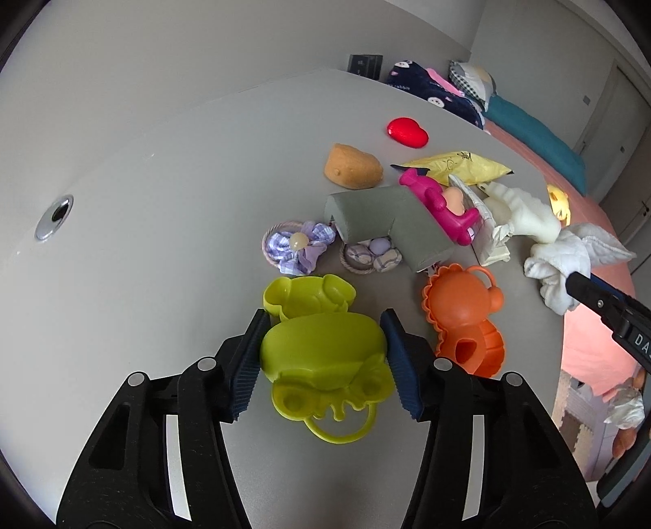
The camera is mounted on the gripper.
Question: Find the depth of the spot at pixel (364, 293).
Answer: Approximately 13.9 centimeters.

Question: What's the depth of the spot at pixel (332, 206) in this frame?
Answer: Approximately 13.8 centimeters.

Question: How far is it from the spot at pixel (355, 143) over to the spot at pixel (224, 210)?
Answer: Approximately 14.9 centimeters.

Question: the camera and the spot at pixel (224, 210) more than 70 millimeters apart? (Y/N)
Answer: Y.

